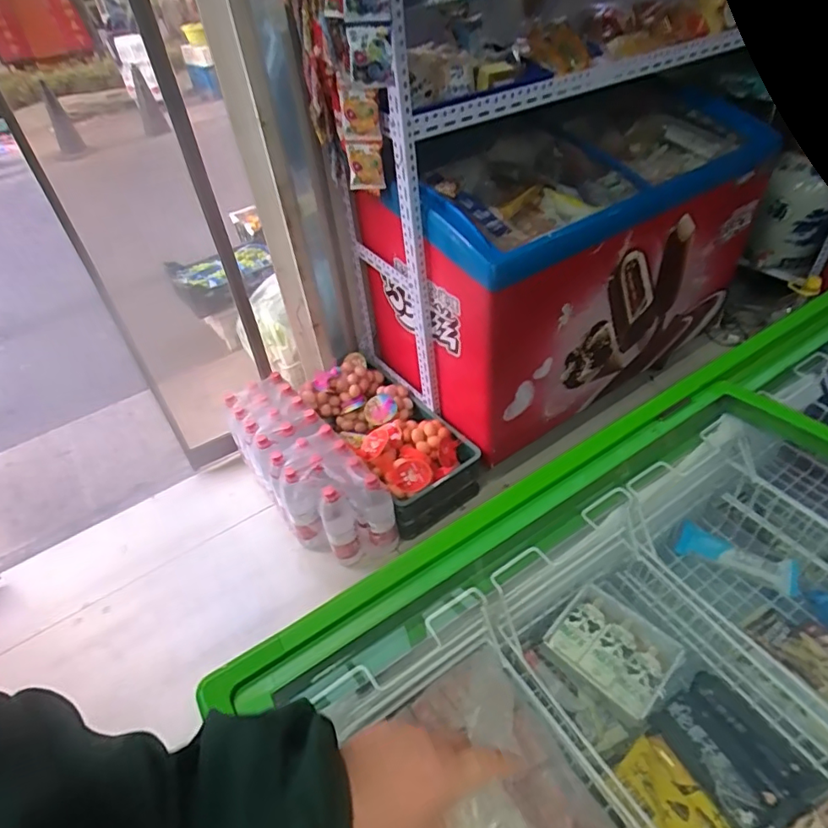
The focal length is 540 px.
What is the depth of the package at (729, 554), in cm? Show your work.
Edge pixels: (676, 536), (799, 582)
Real size ≈ 23.9 cm
Size in the image = √((799 − 676)² + (582 − 536)²) = 131 px
Depth = focal length × real size ÷ size in the image = 540 × 23.9 ÷ 131 = 98.5 cm
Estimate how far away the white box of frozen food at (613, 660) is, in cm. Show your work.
Edge pixels: (555, 620), (663, 696)
Real size ≈ 20.5 cm
Size in the image = √((663 − 555)² + (696 − 620)²) = 132 px
Depth = focal length × real size ÷ size in the image = 540 × 20.5 ÷ 132 = 83.9 cm
